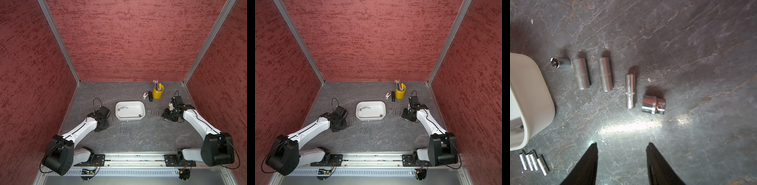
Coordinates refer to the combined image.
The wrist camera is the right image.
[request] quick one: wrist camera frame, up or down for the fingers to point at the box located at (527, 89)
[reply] Up, in the image.
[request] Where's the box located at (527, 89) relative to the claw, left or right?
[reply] My answer: left.
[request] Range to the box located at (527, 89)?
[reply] Roughly 6.8 inches from the viewpoint.
